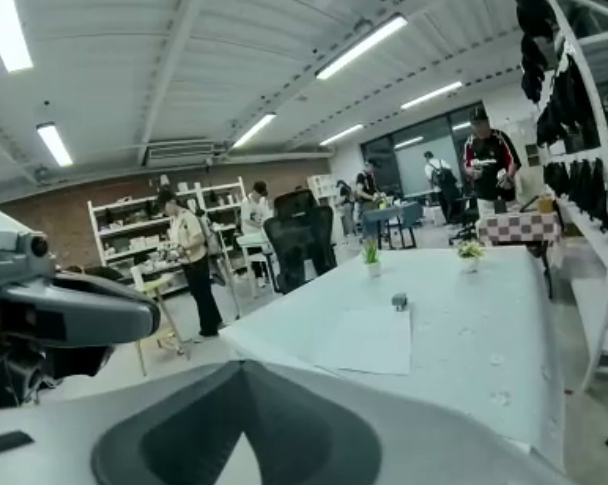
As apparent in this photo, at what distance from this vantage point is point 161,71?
71.89 inches

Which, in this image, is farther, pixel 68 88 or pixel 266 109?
pixel 266 109

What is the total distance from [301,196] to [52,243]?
456.4 centimetres

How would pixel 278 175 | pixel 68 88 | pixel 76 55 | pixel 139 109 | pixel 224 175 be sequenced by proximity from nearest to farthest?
pixel 76 55 < pixel 68 88 < pixel 139 109 < pixel 224 175 < pixel 278 175

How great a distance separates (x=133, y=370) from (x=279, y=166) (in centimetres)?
506.3

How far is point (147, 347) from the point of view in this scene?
1.94 m

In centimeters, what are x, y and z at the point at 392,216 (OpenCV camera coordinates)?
(135.5, -38.7, 364.0)

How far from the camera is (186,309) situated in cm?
303.2

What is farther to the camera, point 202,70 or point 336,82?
point 336,82

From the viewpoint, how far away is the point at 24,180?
7.459 ft

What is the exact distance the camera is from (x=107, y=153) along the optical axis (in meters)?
3.13

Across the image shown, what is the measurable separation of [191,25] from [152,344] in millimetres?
3029

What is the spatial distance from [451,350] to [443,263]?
0.46m

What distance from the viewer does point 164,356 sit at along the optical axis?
175.3cm

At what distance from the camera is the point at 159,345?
76.15 inches

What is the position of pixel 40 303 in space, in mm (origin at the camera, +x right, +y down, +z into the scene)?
(-138, 35, 75)

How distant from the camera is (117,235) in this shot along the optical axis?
3342 millimetres

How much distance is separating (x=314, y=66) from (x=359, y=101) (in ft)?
6.53

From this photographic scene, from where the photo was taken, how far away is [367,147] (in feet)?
17.51

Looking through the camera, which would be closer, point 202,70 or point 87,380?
point 87,380

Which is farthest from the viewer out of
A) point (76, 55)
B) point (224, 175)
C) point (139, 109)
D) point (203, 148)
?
point (224, 175)

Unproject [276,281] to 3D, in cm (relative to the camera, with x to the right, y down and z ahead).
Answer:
(-23.5, 34.0, 206.5)

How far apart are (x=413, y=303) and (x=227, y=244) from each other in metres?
4.28
